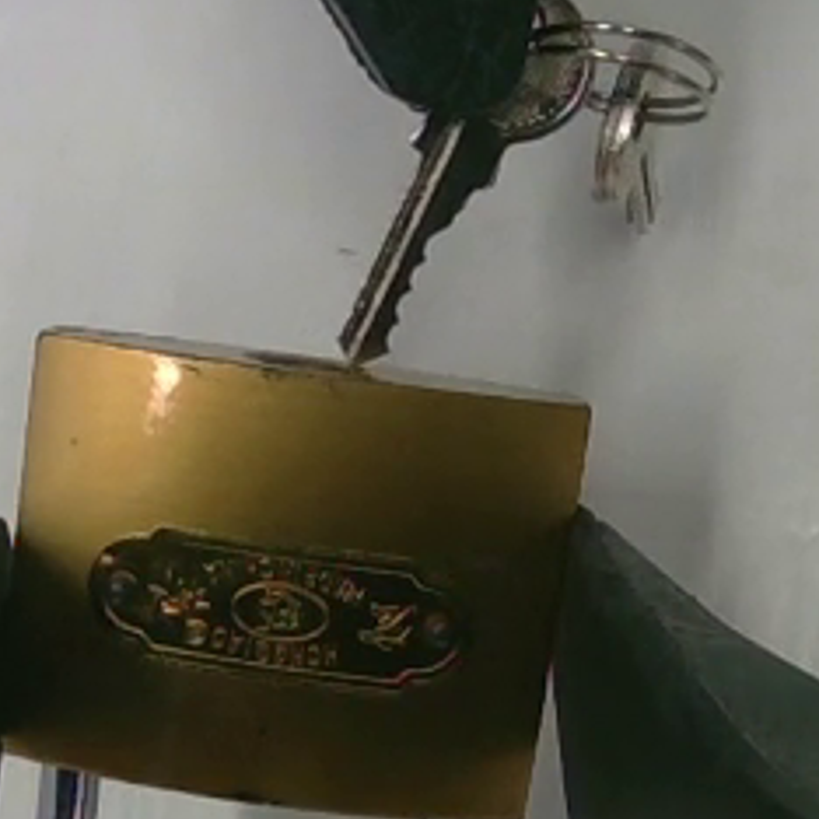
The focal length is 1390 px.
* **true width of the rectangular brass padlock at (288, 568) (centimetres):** 5
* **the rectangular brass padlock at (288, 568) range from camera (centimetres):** 14
